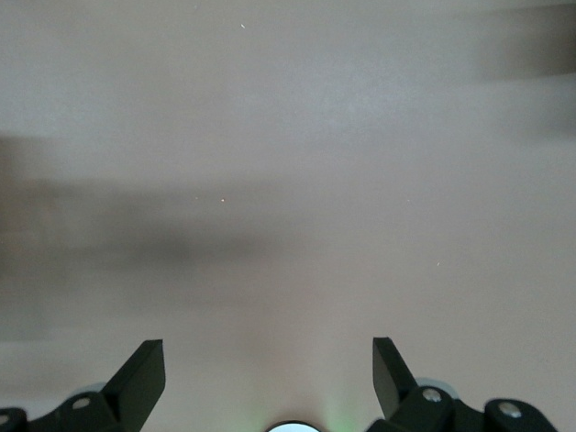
depth of the spot at pixel 532,123 = 0.555 m
lens-to-spot at pixel 200,325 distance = 0.655 m
the spot at pixel 98,151 camera distance = 0.592 m
range to the spot at pixel 66,296 = 0.652 m
the spot at pixel 408,360 depth value = 0.656 m
viewer distance to the spot at pixel 80,40 = 0.554 m
direct distance the spot at pixel 289,340–the spot at pixel 408,360 = 0.226 m
the spot at pixel 289,340 distance to camera = 0.656 m
